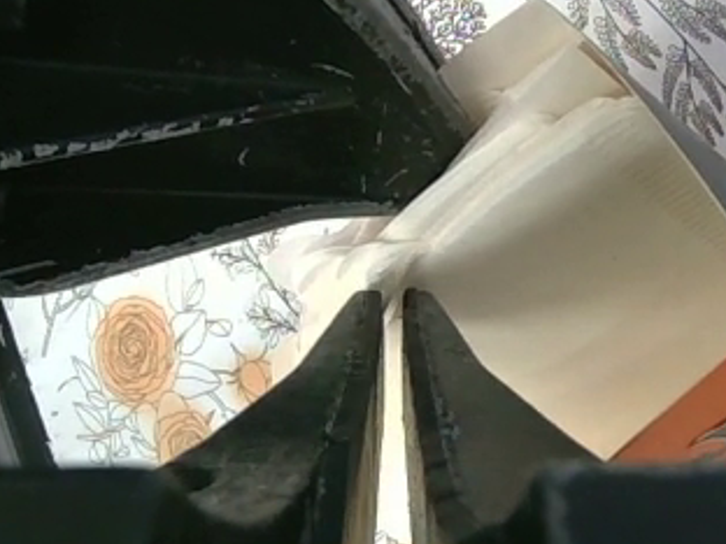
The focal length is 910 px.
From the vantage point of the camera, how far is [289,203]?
0.132 meters

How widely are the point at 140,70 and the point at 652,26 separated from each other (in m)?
0.181

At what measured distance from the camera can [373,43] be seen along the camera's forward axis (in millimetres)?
111

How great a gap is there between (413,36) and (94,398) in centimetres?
26.3

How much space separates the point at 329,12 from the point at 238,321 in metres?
0.217

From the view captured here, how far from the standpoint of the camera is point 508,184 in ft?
0.431

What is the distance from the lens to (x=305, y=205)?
0.133 m

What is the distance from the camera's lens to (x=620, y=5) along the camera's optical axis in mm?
248

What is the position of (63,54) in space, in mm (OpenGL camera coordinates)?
(-33, 24, -100)

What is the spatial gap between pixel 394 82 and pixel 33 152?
0.046 meters

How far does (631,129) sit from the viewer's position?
126 millimetres

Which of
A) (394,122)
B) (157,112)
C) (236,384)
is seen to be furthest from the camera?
(236,384)

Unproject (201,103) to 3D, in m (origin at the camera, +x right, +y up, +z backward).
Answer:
(-0.019, 0.020, -0.107)

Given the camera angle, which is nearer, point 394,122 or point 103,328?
point 394,122

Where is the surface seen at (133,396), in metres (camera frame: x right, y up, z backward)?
(-0.083, -0.045, -0.337)

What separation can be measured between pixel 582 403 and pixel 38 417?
0.899 feet

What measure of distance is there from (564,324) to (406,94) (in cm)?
4.4

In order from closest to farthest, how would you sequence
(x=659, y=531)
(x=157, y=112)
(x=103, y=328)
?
(x=659, y=531) < (x=157, y=112) < (x=103, y=328)

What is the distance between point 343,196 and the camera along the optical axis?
0.136m

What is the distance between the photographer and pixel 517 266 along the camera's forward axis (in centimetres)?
13.7

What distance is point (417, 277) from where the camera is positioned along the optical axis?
0.142 m

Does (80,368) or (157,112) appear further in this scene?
(80,368)

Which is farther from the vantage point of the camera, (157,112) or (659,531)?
(157,112)
